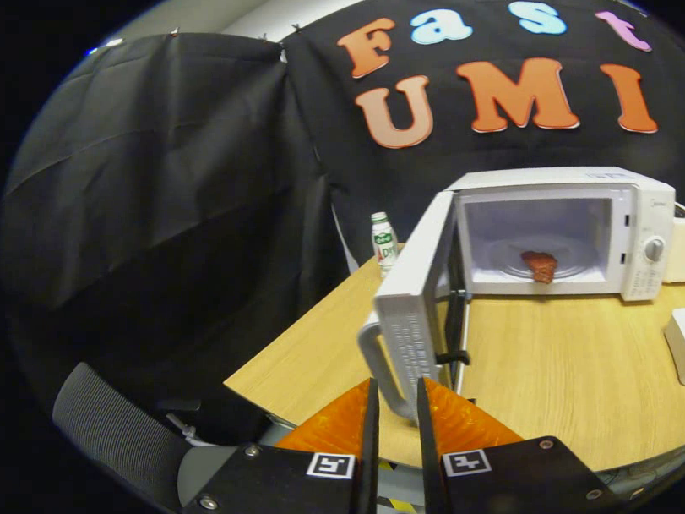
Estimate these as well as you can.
Depth comparison between the wooden table at (569, 384) and the small white-and-green bottle at (383, 243): which is farther?
The more distant is the small white-and-green bottle.
Estimate depth: the spot at pixel (291, 100).
Depth: 0.947 metres.
How far is the spot at pixel (417, 138) from where the picture was taken?
0.853 metres or so.
Depth to the spot at pixel (292, 376), please.
The spot at pixel (292, 376) sits about 0.450 metres away.
Could you check if the spot at pixel (307, 107) is closer to the camera than 2 metres?
Yes.
Tell me the distance from the camera to the spot at pixel (284, 291).
Roughly 1.017 metres from the viewpoint.
Can you tell how far the spot at pixel (531, 306) is from the camera?
Estimated at 0.408 metres.
Check whether the distance from the camera to the spot at pixel (171, 327) exceeds 0.5 metres.
Yes.
